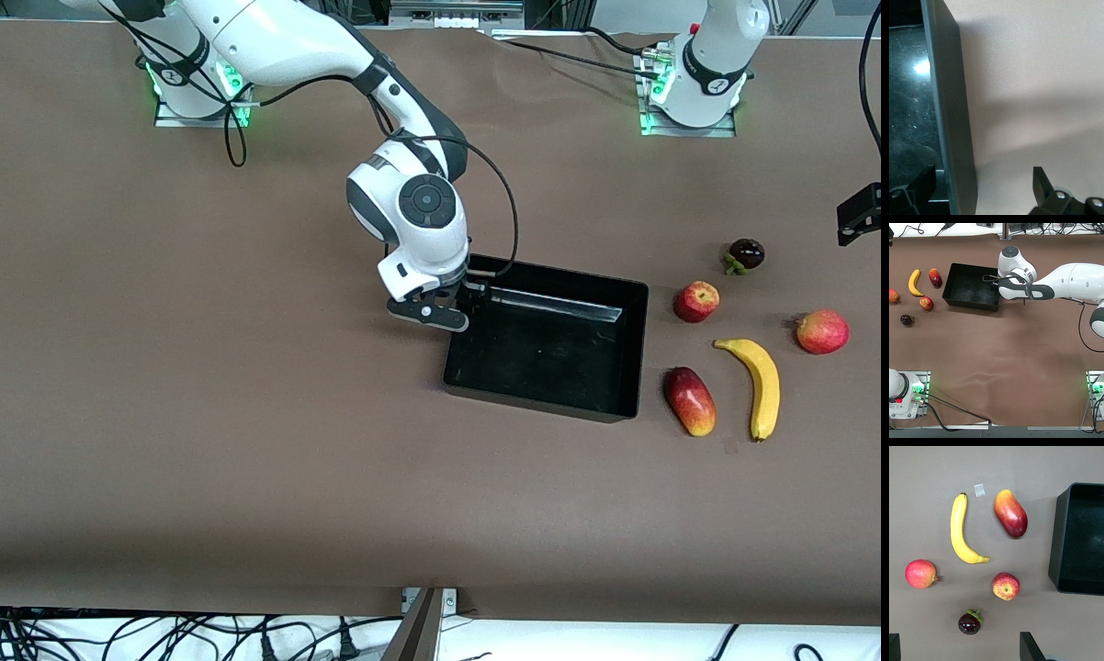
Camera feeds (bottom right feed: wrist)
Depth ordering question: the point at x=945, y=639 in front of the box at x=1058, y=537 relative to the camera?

No.

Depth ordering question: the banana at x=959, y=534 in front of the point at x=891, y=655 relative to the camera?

No.

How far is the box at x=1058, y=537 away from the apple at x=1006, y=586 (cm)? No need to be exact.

17 centimeters.

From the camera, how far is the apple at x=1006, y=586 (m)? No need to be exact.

0.51 meters.

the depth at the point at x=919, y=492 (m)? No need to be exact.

0.53 meters.

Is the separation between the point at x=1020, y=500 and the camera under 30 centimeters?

No.

